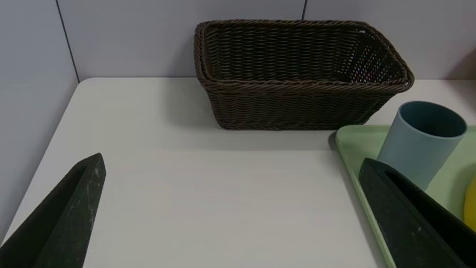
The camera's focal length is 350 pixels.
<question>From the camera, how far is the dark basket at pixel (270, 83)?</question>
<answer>Around 448 mm.</answer>
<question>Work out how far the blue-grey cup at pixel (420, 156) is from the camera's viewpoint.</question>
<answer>Around 381 mm.</answer>
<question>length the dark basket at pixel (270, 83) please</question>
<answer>Around 293 mm.</answer>
